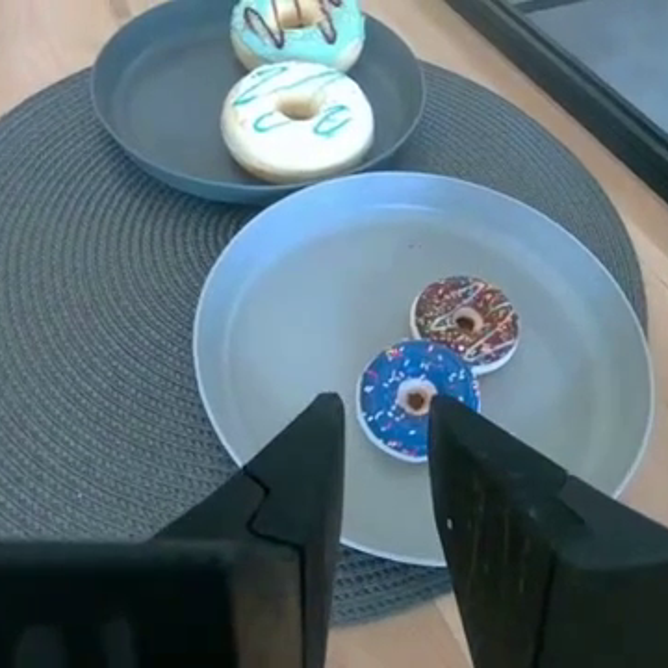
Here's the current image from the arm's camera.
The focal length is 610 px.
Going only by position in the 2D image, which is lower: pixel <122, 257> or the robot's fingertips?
the robot's fingertips
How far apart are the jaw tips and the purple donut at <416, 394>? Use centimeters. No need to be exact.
13 centimetres
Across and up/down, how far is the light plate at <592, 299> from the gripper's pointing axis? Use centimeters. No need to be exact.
right: 11 centimetres / down: 3 centimetres
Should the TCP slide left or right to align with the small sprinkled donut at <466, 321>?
right
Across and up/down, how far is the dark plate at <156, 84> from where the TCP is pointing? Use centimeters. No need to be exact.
left: 12 centimetres / up: 7 centimetres
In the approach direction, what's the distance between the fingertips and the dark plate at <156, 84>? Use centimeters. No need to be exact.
30 centimetres
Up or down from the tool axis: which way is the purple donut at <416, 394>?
down
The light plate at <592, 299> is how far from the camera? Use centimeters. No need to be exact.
28 centimetres
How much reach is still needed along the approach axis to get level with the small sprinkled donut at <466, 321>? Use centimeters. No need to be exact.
16 centimetres
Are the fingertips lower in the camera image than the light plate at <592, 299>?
yes
